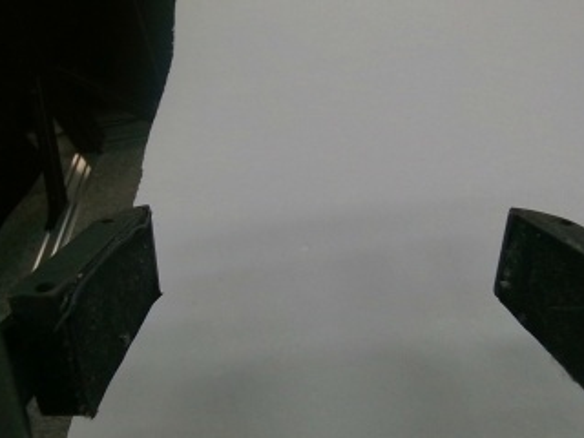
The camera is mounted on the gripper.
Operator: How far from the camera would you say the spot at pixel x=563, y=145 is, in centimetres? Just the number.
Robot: 17.9
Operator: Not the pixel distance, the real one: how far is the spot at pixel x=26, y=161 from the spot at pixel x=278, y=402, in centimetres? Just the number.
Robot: 149.6
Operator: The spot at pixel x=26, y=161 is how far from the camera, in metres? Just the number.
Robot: 1.308
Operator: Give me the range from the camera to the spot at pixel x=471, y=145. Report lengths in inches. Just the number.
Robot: 7.4
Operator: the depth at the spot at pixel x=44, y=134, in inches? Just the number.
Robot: 50.0
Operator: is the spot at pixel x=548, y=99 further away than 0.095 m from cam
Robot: yes
